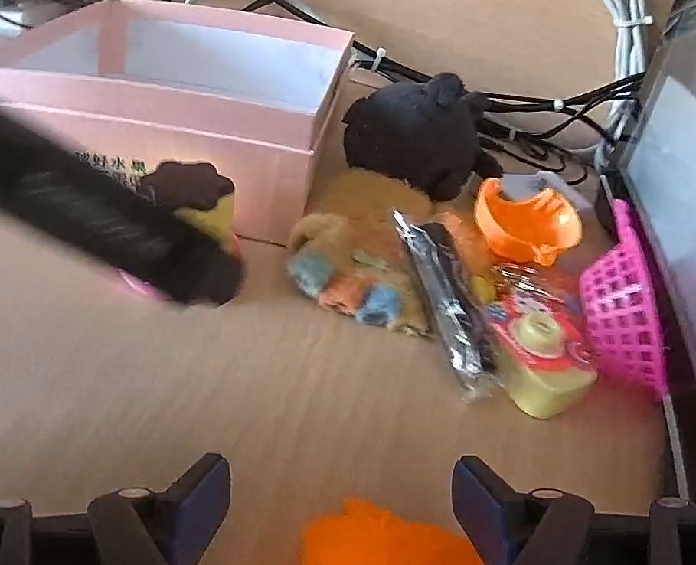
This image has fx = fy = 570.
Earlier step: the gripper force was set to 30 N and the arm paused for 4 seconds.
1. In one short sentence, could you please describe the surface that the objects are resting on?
They are resting on a light brown, wood-look tabletop.
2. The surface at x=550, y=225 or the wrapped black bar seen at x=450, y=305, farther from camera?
The surface at x=550, y=225.
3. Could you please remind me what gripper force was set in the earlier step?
It was 30 N.
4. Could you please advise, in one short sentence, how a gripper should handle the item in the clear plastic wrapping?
Grip it gently around the middle, as the loose, shiny wrapping may slip or tear.
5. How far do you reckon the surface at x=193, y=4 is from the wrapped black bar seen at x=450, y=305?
35.1 cm.
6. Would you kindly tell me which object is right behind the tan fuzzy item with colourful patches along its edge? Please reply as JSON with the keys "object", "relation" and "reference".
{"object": "black plush toy", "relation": "behind", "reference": "tan fuzzy item with colourful patches"}
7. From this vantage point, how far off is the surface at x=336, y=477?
17.8 cm.
